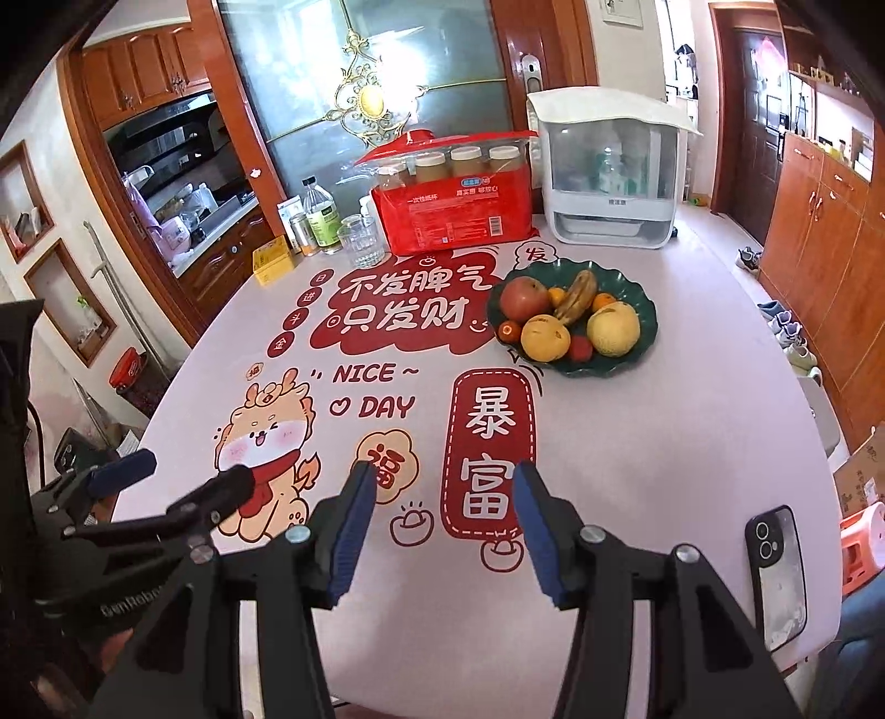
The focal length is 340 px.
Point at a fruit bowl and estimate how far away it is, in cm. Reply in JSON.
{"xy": [560, 273], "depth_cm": 49.8}
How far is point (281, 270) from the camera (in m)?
0.73
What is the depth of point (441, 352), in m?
0.46
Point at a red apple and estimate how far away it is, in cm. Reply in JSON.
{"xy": [524, 298], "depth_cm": 41.6}
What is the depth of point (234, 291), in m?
1.50
